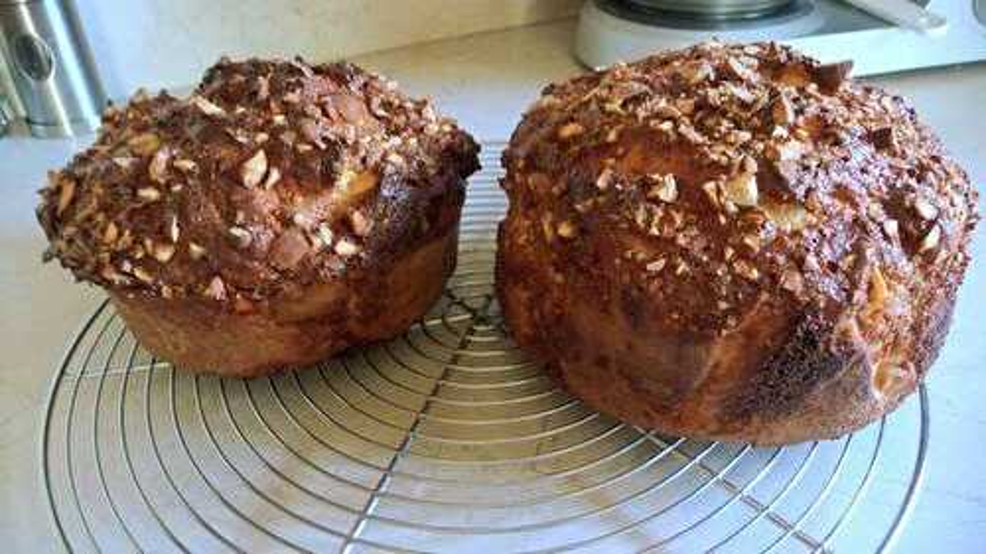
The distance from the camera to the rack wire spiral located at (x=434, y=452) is 451 mm.
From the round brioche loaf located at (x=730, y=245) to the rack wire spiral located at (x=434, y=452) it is 136 mm.
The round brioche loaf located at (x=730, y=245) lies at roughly 396 mm from the camera.
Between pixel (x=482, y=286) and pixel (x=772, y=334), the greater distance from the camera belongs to pixel (x=482, y=286).
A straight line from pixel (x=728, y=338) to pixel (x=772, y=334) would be 14 mm long.
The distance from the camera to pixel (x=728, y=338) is 397 mm.
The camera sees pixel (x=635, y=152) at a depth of 423 mm.
